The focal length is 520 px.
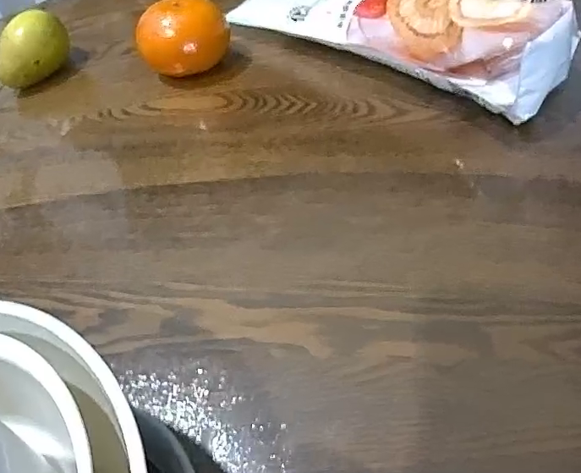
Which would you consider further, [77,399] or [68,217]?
[68,217]

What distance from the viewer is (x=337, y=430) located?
182 mm

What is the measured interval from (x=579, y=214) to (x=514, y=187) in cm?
3.8

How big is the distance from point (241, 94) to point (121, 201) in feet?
0.347

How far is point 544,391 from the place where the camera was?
0.187 metres

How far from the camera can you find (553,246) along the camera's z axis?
231 millimetres

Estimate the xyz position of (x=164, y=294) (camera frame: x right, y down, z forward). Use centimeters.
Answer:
(-5.6, 2.6, 22.7)

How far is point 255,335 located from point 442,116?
17.5cm

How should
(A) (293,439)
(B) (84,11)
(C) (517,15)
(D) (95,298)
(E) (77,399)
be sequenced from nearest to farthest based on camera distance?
(E) (77,399)
(A) (293,439)
(D) (95,298)
(C) (517,15)
(B) (84,11)

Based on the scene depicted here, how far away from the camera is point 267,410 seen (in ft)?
0.618

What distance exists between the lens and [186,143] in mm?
293

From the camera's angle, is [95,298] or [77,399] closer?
[77,399]

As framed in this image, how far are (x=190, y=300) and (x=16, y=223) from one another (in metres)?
0.126

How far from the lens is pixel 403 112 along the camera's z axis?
296 mm

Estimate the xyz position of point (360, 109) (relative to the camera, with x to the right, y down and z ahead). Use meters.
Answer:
(0.043, -0.075, 0.300)

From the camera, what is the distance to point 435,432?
179mm

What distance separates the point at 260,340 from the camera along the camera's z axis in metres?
0.208
